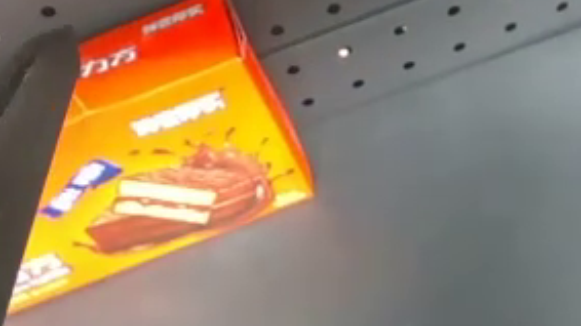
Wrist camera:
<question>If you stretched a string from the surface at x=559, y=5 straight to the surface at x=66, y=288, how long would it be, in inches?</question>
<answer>Roughly 10.3 in.</answer>
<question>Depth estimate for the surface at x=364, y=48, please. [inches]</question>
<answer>Roughly 11.7 in.</answer>
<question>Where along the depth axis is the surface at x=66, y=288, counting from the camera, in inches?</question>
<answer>Roughly 12.4 in.</answer>
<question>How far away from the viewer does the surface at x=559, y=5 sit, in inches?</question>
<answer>Roughly 12.0 in.</answer>
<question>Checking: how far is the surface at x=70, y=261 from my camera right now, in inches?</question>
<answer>Roughly 11.8 in.</answer>
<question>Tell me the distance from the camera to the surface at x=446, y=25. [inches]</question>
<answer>Roughly 11.7 in.</answer>
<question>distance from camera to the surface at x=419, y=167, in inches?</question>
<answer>Roughly 11.9 in.</answer>
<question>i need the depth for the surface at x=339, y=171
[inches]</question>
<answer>Roughly 12.3 in.</answer>
